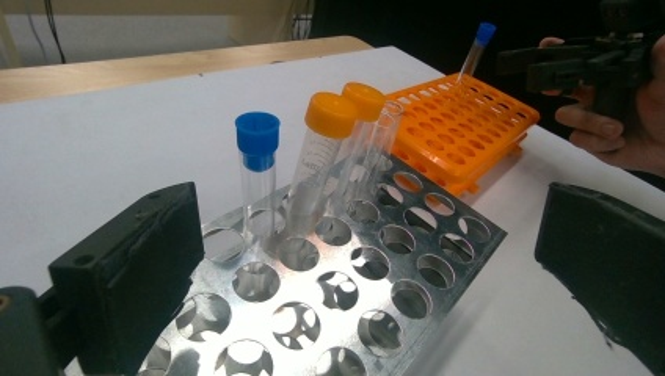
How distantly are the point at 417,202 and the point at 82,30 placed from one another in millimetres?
2172

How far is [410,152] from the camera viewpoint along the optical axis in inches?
11.90

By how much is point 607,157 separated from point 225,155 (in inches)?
15.06

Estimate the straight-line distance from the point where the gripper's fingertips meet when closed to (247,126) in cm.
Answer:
5.2

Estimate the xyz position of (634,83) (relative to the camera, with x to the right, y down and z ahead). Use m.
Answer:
(0.250, -0.086, 0.279)

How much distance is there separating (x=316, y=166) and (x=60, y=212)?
0.612 feet

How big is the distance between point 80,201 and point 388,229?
0.208 meters

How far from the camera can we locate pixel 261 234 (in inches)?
6.08

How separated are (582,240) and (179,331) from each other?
0.123 m

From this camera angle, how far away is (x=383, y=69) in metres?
0.545

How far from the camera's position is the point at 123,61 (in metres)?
0.419

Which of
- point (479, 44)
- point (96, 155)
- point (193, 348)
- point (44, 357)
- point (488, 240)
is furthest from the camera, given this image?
point (479, 44)

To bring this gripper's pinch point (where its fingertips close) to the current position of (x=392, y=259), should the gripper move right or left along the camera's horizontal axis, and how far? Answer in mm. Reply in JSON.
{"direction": "right", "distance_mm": 19}

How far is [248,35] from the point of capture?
2.022m

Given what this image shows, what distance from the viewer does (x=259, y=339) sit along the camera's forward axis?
12.0cm

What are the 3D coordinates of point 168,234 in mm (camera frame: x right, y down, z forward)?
(-35, 10, 73)

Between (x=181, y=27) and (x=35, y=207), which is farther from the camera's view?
(x=181, y=27)

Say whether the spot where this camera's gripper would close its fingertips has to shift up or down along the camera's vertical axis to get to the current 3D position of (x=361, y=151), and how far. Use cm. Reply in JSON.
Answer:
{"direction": "up", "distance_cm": 2.7}

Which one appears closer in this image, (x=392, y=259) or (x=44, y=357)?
(x=44, y=357)

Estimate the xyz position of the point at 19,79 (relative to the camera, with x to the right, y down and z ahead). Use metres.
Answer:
(-0.320, -0.112, 0.347)

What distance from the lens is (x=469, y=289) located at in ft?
0.842

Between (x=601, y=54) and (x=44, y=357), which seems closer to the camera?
(x=44, y=357)

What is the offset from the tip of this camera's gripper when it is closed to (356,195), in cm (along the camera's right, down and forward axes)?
(0.4, -0.4, 7.7)

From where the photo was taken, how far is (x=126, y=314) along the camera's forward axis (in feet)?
0.198

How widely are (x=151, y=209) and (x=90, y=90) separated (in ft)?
1.240

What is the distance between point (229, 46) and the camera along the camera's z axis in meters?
2.064

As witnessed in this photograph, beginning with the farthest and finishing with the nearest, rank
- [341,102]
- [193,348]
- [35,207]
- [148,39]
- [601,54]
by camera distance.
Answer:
[148,39] → [601,54] → [35,207] → [341,102] → [193,348]
